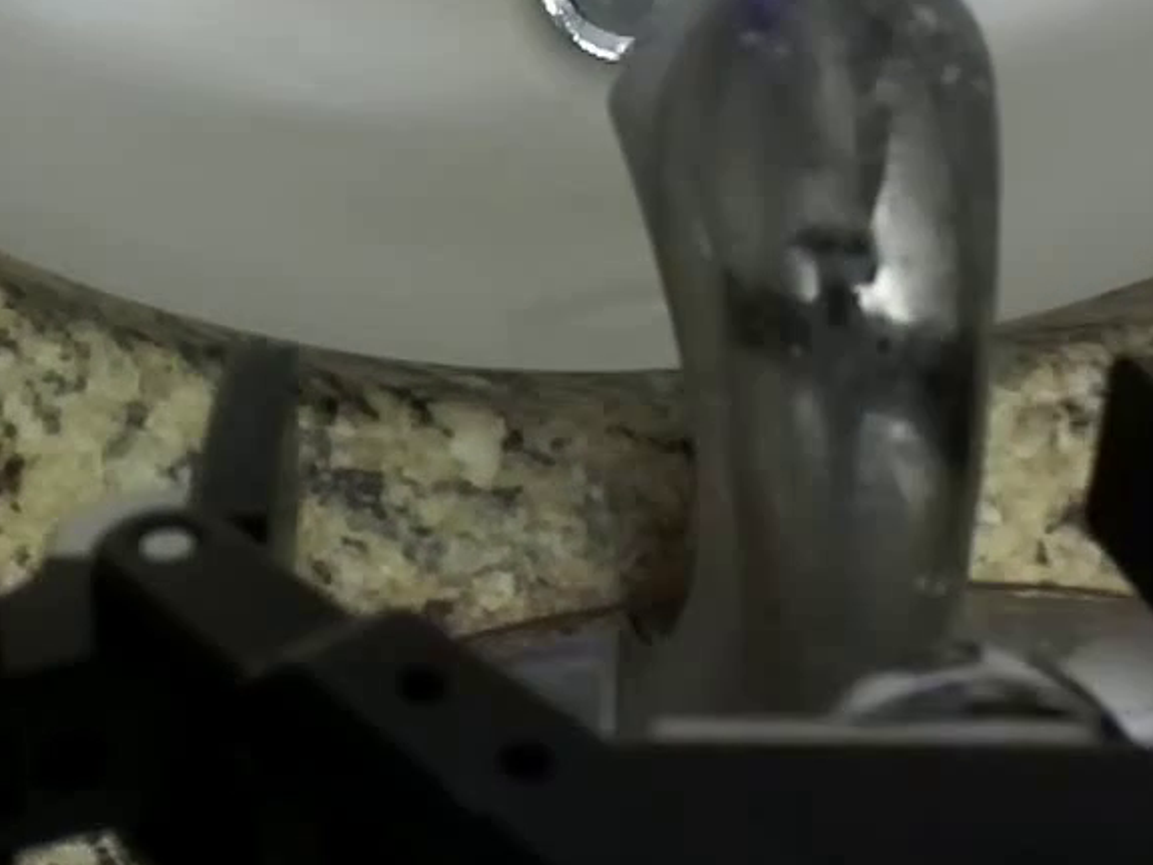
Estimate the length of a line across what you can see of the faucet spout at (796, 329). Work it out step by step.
Real size ≈ 3.3 cm
Edges: (677, 331), (988, 327)
Apparent size = √((988 - 677)² + (331 - 327)²) = 311 px
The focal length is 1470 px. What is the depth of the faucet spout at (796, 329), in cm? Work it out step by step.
Distance from the camera = focal length · real size / apparent size = 1470 · 3.3 / 311 = 15.6 cm
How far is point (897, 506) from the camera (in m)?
0.16
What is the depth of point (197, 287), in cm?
26.4
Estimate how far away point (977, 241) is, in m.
0.16
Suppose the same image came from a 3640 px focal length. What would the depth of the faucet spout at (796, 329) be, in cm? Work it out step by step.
Distance from the camera = focal length · real size / apparent size = 3640 · 3.3 / 311 = 38.6 cm
